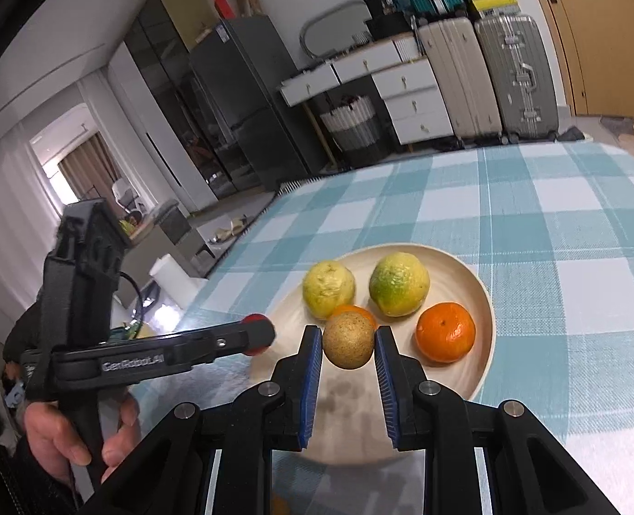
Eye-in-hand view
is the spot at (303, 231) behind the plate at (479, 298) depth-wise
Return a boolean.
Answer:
true
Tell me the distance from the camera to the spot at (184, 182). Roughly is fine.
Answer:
roughly 3.0 m
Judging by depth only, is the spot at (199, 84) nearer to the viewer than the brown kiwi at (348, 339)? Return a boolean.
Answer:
false
